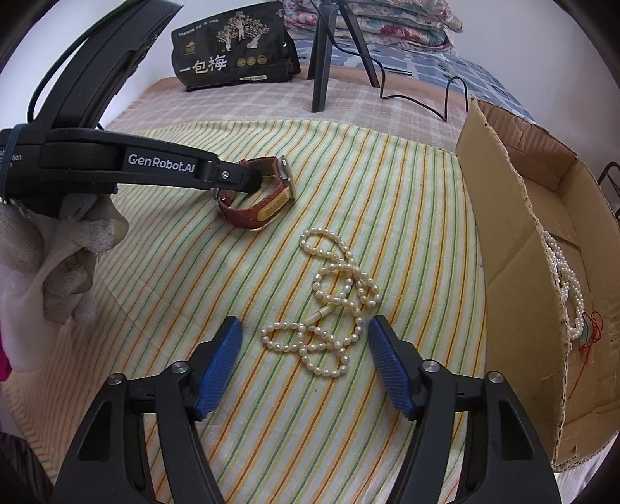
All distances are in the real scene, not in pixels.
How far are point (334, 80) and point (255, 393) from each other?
0.393m

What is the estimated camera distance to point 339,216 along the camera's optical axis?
148 mm

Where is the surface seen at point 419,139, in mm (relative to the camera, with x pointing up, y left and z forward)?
(117, -113, 196)

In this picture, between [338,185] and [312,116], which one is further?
[312,116]

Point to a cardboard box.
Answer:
(515, 240)

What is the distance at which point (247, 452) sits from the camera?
3.30 inches

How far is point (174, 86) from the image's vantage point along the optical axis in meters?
0.382

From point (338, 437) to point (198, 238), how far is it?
0.467 ft

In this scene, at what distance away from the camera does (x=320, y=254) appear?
13.4 cm

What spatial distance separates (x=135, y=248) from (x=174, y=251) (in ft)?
0.139

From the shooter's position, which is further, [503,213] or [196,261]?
[196,261]

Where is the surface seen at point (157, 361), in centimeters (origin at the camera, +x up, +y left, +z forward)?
(-5.9, 8.4, 10.7)

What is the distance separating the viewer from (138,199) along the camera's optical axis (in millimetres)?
177

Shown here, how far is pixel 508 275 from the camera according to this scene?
8.8cm

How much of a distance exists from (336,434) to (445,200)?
16.4 cm

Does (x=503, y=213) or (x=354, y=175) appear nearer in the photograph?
(x=503, y=213)

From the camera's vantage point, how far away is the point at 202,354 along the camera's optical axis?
0.082 metres

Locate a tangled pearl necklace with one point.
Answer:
(329, 306)

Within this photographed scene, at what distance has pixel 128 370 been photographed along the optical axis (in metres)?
0.104
